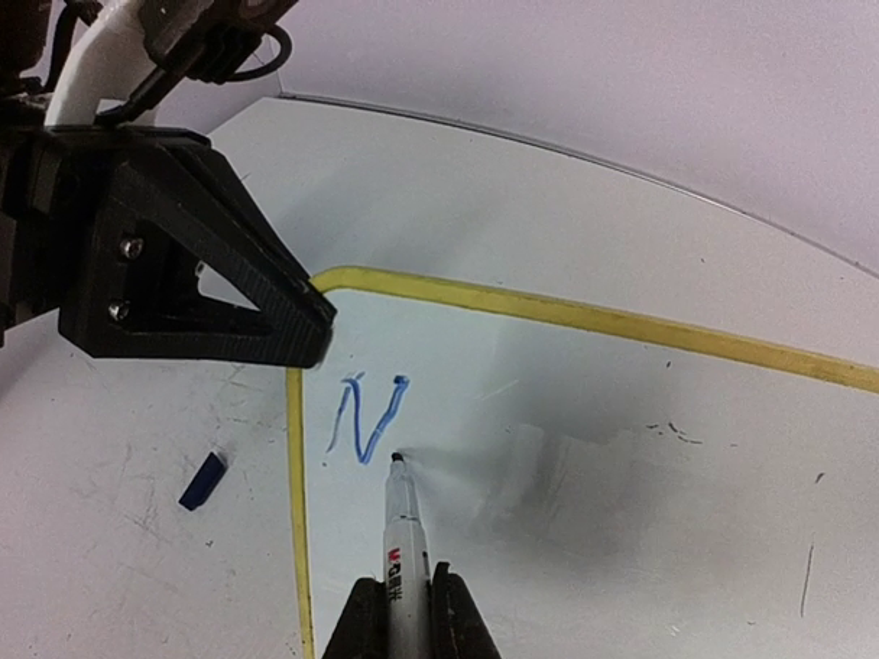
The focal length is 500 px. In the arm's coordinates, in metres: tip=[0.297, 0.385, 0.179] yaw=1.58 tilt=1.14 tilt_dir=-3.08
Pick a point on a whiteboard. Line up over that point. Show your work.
Whiteboard: at (648, 479)
Going straight down, the gripper lands at: (444, 657)
Offset right in the picture ≈ 0.061 m
Offset up in the picture ≈ 0.030 m
Picture right, in the arm's axes = (cos(yaw), sin(yaw)) = (cos(1.58), sin(1.58)) = (-0.009, 1.000)
Picture up, in the arm's axes = (-sin(yaw), cos(yaw)) = (-1.000, -0.009)
Move = offset right × picture right + offset up × picture up = 0.061 × (-0.009, 1.000) + 0.030 × (-1.000, -0.009) = (-0.031, 0.061) m
New position = tip + move = (0.297, 0.385) + (-0.031, 0.061) = (0.266, 0.446) m
Length of the move = √((-0.031)² + 0.061²) = 0.068 m
Lined up before moving (within 0.02 m)? 0.068 ≥ 0.02, so no
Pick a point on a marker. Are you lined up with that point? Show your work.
Marker: at (404, 536)
Going straight down, the gripper lands at: (444, 657)
Offset right in the picture ≈ -0.003 m
Offset up in the picture ≈ 0.016 m
Picture right, in the arm's axes = (cos(yaw), sin(yaw)) = (cos(1.58), sin(1.58)) = (-0.009, 1.000)
Picture up, in the arm's axes = (-sin(yaw), cos(yaw)) = (-1.000, -0.009)
Move = offset right × picture right + offset up × picture up = -0.003 × (-0.009, 1.000) + 0.016 × (-1.000, -0.009) = (-0.016, -0.003) m
New position = tip + move = (0.297, 0.385) + (-0.016, -0.003) = (0.281, 0.382) m
Length of the move = √((-0.016)² + (-0.003)²) = 0.016 m
Lined up (within 0.02 m)? 0.016 < 0.02, so yes
